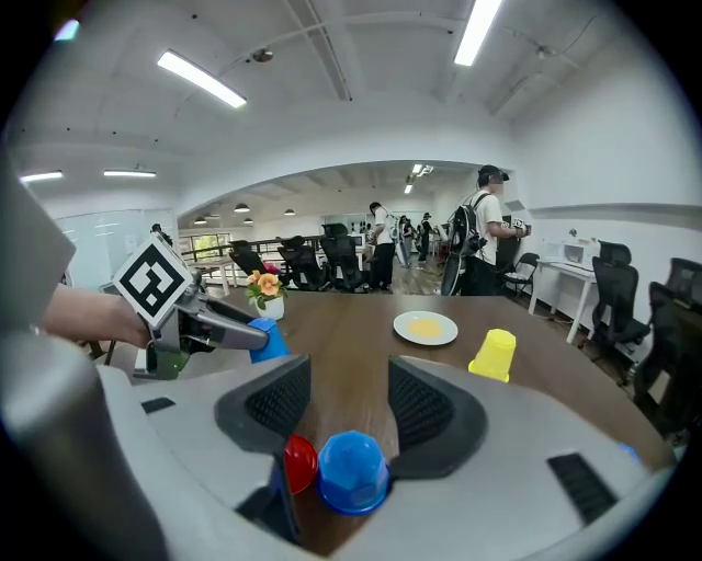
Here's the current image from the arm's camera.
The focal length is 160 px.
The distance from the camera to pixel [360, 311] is 0.50 m.
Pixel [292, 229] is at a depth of 4.64 m.
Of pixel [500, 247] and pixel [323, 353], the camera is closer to pixel [323, 353].
